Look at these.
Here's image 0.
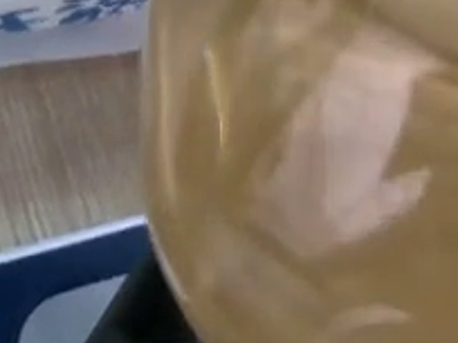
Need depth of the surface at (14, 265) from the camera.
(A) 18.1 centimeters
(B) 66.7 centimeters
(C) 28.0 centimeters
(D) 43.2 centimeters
A
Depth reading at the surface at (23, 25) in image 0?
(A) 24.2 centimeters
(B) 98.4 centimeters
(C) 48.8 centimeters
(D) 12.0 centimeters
A
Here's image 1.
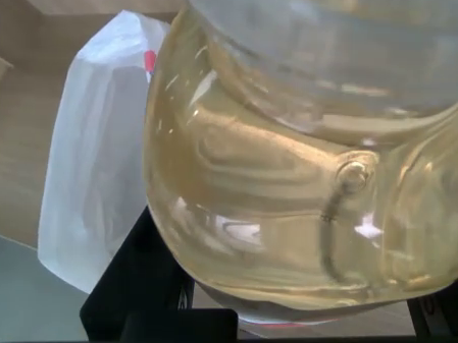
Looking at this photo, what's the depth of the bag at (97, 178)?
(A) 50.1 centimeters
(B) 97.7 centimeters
A
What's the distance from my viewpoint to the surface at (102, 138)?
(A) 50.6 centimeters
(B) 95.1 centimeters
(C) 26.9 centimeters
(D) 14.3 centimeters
A
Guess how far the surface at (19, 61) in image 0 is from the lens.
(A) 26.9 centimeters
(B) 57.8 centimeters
A
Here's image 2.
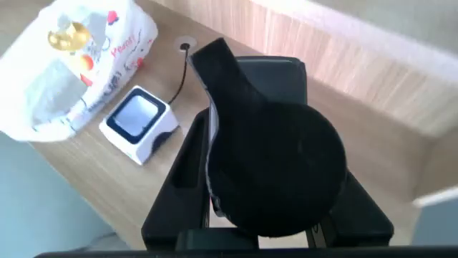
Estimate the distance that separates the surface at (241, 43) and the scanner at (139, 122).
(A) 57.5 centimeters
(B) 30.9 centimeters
B
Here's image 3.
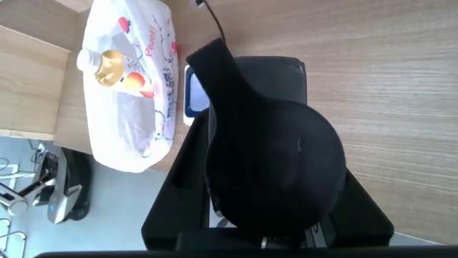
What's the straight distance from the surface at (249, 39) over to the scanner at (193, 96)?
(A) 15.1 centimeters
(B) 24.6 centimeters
A
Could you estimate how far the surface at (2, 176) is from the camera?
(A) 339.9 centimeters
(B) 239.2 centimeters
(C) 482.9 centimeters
B
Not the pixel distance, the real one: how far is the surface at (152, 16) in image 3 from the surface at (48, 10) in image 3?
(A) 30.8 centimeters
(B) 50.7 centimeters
B
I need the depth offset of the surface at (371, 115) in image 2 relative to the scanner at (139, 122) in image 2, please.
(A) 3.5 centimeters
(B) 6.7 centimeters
B
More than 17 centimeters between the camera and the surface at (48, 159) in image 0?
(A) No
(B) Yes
B
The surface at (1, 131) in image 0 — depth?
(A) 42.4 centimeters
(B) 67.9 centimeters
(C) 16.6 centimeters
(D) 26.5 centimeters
D
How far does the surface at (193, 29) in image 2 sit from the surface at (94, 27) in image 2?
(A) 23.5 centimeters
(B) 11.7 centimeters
A
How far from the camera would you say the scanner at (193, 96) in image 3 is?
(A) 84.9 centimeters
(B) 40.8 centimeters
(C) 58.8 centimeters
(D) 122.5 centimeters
B
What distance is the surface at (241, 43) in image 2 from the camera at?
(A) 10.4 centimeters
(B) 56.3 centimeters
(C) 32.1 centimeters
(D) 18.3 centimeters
B
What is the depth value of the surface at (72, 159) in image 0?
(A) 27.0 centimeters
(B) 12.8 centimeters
A
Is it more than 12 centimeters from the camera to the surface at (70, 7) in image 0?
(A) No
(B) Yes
B
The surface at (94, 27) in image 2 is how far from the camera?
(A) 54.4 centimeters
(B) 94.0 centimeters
A
